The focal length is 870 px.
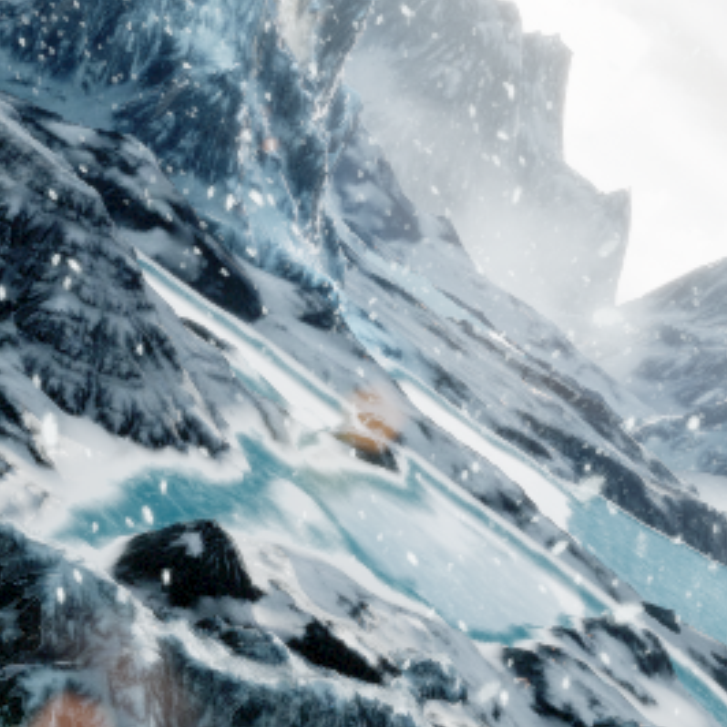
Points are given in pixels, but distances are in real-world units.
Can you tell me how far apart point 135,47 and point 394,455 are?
1305 cm

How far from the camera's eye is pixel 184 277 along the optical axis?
52.0 feet

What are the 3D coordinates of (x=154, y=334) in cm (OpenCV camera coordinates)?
(-234, -26, 971)

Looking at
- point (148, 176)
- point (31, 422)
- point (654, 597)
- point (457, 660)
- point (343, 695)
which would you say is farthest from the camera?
point (654, 597)

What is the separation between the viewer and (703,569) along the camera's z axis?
95.2 feet

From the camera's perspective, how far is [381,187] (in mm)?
75258

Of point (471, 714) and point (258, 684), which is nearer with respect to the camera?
point (258, 684)

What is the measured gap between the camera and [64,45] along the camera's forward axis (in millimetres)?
21415

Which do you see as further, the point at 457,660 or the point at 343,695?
the point at 457,660

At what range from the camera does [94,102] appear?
21.4 meters

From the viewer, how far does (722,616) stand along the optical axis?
23802mm

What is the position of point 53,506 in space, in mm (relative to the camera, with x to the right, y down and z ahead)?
(-2358, 1089, 6316)

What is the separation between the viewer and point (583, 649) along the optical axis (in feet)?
37.9

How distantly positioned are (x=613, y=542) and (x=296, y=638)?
1762cm

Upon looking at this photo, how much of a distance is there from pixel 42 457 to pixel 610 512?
22.0 meters

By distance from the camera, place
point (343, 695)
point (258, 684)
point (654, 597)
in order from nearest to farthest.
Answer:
point (258, 684)
point (343, 695)
point (654, 597)

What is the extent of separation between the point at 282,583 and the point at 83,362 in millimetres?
3023

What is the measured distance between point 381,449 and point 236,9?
15121 mm

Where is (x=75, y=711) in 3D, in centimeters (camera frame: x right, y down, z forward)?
(-151, 182, 418)

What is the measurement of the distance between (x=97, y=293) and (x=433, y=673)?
5.05 meters

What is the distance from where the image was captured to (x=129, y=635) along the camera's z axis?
4779 millimetres

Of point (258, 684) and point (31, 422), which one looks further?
point (31, 422)

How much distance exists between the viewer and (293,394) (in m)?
14.9
